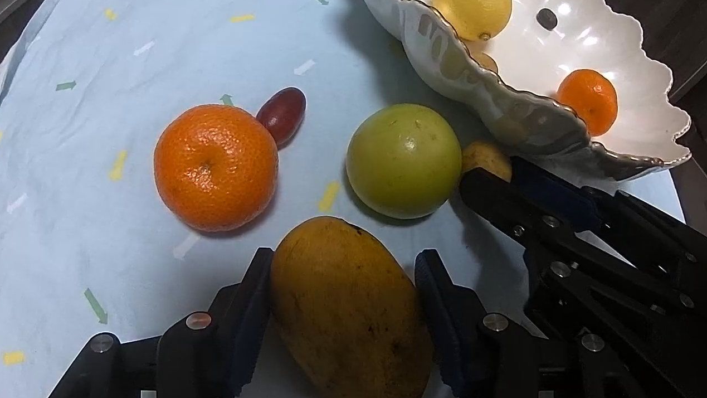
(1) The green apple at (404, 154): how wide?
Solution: 4.5 cm.
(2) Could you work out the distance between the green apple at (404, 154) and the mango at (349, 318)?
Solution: 6.0 cm.
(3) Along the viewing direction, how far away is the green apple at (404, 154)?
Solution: 12.1 cm.
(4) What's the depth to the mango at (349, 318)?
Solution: 8.9 cm.
